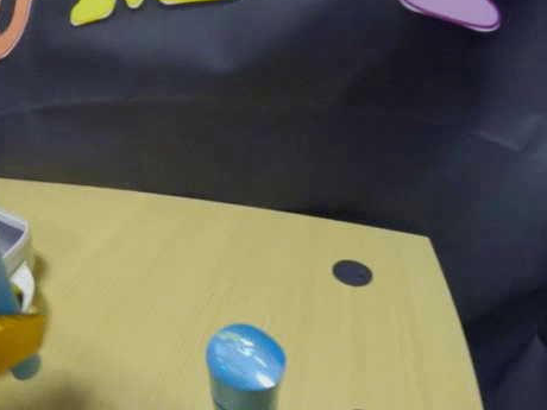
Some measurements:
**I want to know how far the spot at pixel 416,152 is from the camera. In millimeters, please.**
556 mm

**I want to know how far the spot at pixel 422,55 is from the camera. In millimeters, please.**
483 mm

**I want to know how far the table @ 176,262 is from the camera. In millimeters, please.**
476 mm

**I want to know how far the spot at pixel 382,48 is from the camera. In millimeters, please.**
488 mm

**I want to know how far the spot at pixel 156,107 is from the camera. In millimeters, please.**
602 mm

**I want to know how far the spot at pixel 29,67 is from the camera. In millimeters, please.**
609 mm

